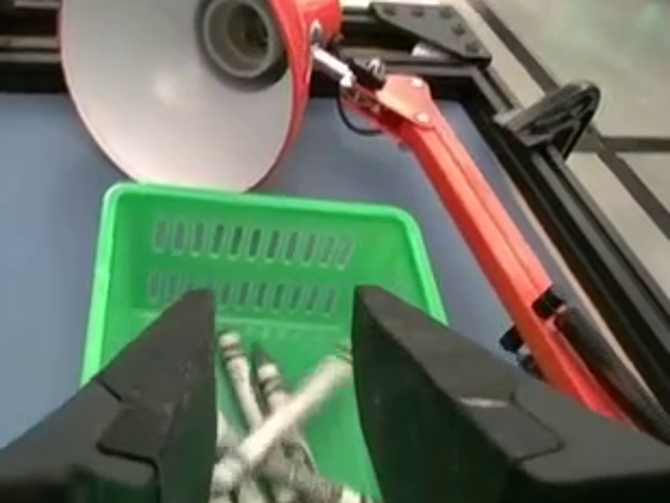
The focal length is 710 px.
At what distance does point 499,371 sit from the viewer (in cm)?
8.0

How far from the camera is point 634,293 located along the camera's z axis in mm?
336

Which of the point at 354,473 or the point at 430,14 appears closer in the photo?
the point at 354,473

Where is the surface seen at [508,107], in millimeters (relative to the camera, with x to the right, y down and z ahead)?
(95, -81, 414)

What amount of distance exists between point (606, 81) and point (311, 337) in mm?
2186

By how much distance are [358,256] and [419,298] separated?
0.117 feet

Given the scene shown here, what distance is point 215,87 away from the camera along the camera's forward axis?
1.094 ft

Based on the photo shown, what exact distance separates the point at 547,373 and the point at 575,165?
1760 mm

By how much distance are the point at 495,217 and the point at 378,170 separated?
0.095 m

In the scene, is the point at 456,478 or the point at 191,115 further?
the point at 191,115

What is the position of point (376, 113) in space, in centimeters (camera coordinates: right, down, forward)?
(1.8, -6.4, 33.4)

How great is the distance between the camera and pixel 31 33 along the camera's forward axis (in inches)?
14.14

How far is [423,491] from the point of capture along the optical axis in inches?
3.22

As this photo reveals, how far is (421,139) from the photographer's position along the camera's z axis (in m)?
0.322

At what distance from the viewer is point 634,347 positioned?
0.329m

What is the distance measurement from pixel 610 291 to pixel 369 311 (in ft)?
0.888

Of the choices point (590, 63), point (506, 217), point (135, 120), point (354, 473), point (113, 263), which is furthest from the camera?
point (590, 63)

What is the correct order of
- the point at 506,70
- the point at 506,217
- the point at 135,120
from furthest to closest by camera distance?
the point at 506,70 > the point at 135,120 > the point at 506,217

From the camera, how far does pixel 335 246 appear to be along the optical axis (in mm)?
271

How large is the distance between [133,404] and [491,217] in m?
0.241

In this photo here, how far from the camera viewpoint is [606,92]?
2204 mm

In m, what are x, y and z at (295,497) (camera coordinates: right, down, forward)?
(-0.014, 0.079, 0.234)
